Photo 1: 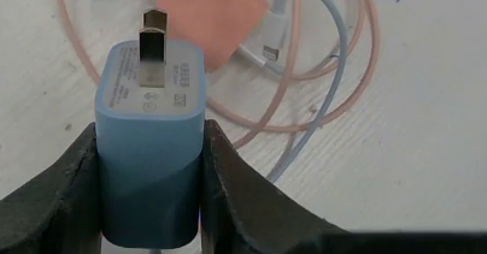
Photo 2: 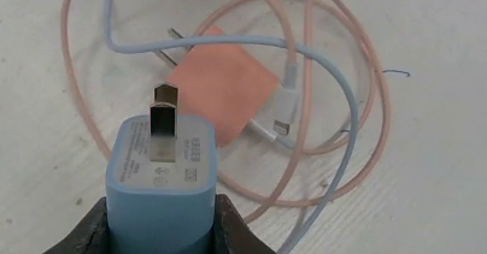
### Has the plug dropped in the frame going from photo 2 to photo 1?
No.

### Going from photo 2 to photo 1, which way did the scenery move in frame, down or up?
Up.

